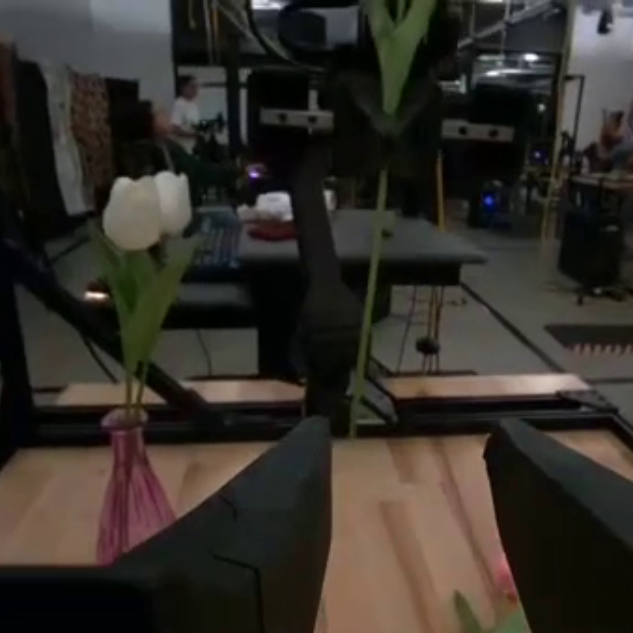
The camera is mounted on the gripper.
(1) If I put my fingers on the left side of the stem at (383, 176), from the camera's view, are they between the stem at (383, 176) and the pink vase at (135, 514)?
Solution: Yes
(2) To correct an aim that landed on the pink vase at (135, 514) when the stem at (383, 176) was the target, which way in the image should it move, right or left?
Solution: Right
